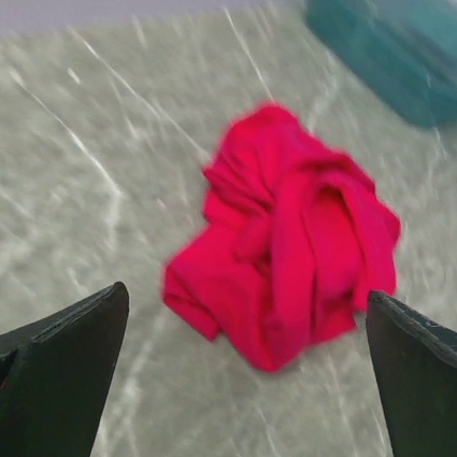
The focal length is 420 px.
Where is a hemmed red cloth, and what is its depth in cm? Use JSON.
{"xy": [288, 258], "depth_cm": 32.9}
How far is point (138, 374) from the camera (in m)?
0.337
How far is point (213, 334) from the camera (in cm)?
36.3
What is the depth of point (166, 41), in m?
0.568
